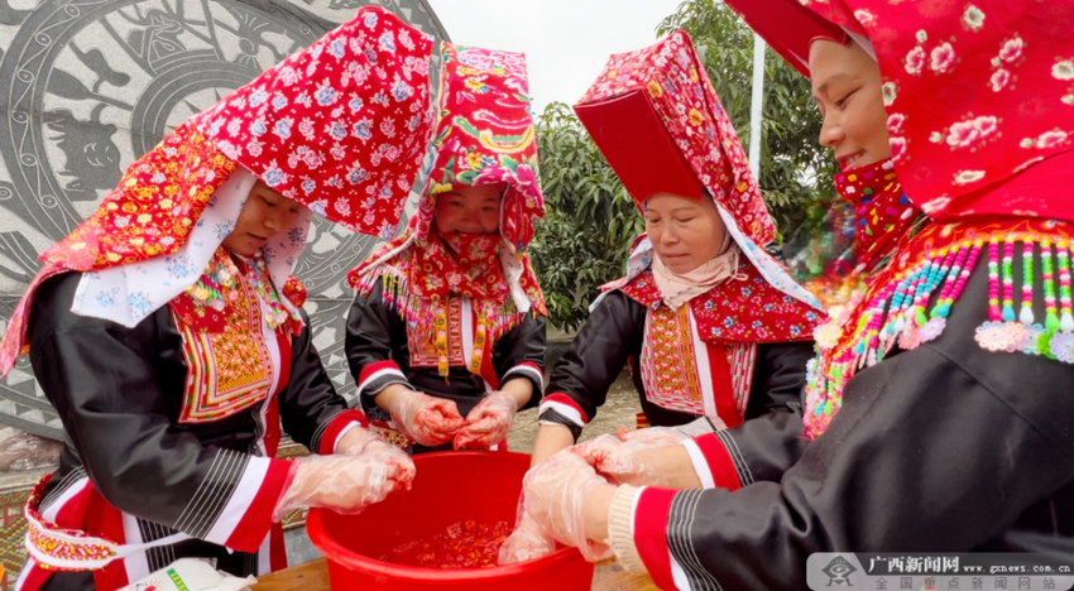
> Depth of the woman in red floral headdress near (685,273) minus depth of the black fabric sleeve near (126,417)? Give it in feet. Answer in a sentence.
The front-to-back separation from the black fabric sleeve near (126,417) back to the woman in red floral headdress near (685,273) is 1.4 feet.
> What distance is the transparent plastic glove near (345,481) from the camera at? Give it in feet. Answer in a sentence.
In camera coordinates, the transparent plastic glove near (345,481) has a depth of 3.1 feet.
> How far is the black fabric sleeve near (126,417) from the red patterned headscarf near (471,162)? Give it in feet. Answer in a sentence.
The actual distance between the black fabric sleeve near (126,417) and the red patterned headscarf near (471,162) is close to 2.6 feet.
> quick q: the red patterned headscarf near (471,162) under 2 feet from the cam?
no
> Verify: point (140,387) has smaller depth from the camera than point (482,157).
yes
